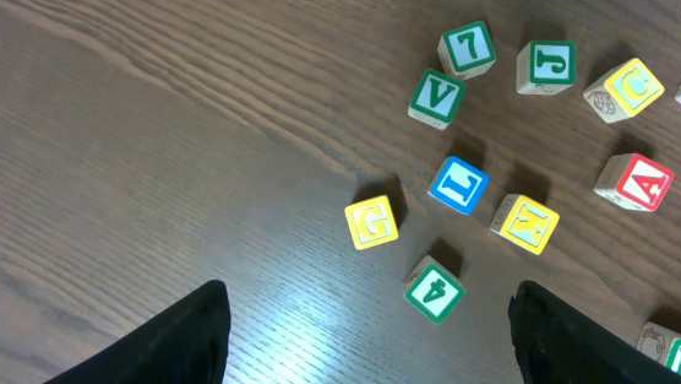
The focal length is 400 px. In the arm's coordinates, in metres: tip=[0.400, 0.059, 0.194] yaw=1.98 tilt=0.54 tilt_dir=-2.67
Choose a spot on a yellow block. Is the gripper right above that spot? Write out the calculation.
Yellow block: pixel (370, 216)
Going straight down, the gripper lands at: (374, 235)
Gap right in the image ≈ -0.002 m
Gap up in the image ≈ 0.012 m
Image right, in the arm's axes = (cos(yaw), sin(yaw)) = (cos(1.98), sin(1.98)) = (-0.398, 0.917)
Image up, in the arm's axes = (-sin(yaw), cos(yaw)) = (-0.917, -0.398)
Move = gap right · image right + gap up · image up = -0.002 · (-0.398, 0.917) + 0.012 · (-0.917, -0.398) = (-0.010, -0.007) m
Goal = tip + move = (0.400, 0.059) + (-0.010, -0.007) = (0.390, 0.052) m
Distance to move = √((-0.010)² + (-0.007)²) = 0.012 m
Lined up (within 0.02 m)? 0.012 < 0.02, so yes
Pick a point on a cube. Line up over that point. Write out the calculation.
Cube: pixel (626, 88)
Going straight down, the gripper lands at: (374, 235)
Gap right in the image ≈ 0.167 m
Gap up in the image ≈ 0.098 m
Image right, in the arm's axes = (cos(yaw), sin(yaw)) = (cos(1.98), sin(1.98)) = (-0.398, 0.917)
Image up, in the arm's axes = (-sin(yaw), cos(yaw)) = (-0.917, -0.398)
Move = gap right · image right + gap up · image up = 0.167 · (-0.398, 0.917) + 0.098 · (-0.917, -0.398) = (-0.156, 0.114) m
Goal = tip + move = (0.400, 0.059) + (-0.156, 0.114) = (0.244, 0.173) m
Distance to move = √((-0.156)² + 0.114²) = 0.193 m
Already lined up (within 0.02 m)? 0.193 ≥ 0.02, so no
